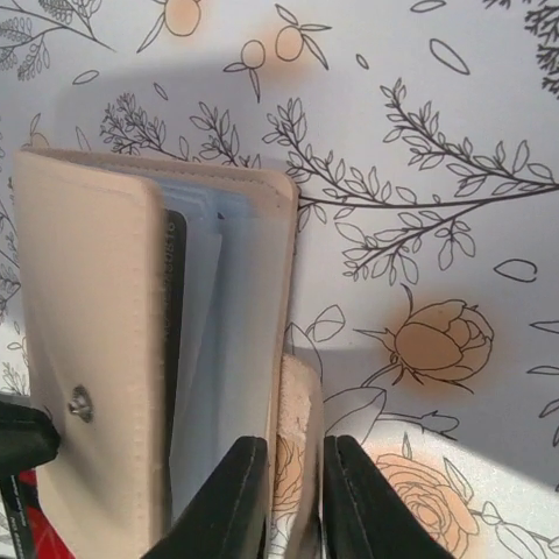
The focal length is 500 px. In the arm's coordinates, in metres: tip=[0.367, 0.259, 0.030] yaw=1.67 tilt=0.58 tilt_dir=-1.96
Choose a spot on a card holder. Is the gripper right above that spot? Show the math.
Card holder: at (96, 198)
Spot straight below the gripper: (346, 422)
Offset right in the image ≈ -0.035 m
Offset up in the image ≈ 0.050 m
Image right, in the arm's axes = (cos(yaw), sin(yaw)) = (cos(1.67), sin(1.67)) = (-0.099, 0.995)
Image up, in the arm's axes = (-sin(yaw), cos(yaw)) = (-0.995, -0.099)
Move = offset right × image right + offset up × image up = -0.035 × (-0.099, 0.995) + 0.050 × (-0.995, -0.099) = (-0.046, -0.040) m
Goal = tip + move = (0.367, 0.259) + (-0.046, -0.040) = (0.321, 0.219) m
Length of the move = √((-0.046)² + (-0.040)²) = 0.061 m
Lined up (within 0.02 m)? 0.061 ≥ 0.02, so no
